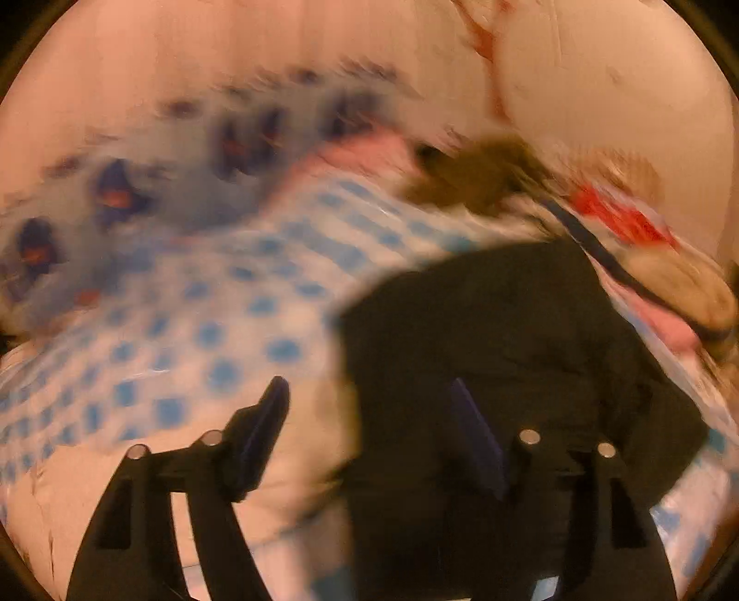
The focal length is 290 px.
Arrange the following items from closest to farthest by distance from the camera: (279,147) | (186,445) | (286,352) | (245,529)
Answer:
(245,529) < (186,445) < (286,352) < (279,147)

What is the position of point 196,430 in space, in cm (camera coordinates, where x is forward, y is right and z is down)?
(30.6, -23.5, 16.2)

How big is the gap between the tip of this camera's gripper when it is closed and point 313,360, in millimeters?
279

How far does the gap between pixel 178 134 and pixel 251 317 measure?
62.7 centimetres

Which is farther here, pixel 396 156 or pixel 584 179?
pixel 396 156

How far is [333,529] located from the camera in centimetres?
21.2

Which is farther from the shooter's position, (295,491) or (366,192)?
(366,192)

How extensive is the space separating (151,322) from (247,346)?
0.24m

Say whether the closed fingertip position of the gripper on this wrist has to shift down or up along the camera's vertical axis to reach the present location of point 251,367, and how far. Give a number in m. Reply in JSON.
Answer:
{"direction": "down", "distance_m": 0.049}

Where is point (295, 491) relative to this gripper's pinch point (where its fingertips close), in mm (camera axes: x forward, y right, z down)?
(114, -79, 151)

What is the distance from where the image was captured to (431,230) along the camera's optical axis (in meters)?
0.63

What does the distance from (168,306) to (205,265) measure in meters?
0.12

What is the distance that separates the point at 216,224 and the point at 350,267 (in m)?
0.38

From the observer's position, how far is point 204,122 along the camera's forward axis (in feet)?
1.91

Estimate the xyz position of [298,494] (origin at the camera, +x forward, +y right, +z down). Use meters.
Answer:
(0.241, -0.075, 0.189)

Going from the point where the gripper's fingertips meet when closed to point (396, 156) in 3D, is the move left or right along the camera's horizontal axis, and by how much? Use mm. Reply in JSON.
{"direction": "right", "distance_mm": 84}

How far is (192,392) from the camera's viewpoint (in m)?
0.35

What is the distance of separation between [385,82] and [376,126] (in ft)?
0.72

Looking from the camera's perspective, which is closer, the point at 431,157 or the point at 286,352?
the point at 286,352

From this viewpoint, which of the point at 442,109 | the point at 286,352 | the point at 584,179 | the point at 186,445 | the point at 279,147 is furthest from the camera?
the point at 442,109

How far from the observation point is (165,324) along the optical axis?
16.99 inches

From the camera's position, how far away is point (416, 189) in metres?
0.77

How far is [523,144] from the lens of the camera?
74.4 centimetres

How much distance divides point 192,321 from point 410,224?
0.52m

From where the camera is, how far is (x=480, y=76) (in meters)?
0.79

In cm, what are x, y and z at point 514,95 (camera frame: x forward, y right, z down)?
(74.5, 54.3, -81.1)

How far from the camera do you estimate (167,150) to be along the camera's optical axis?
559mm
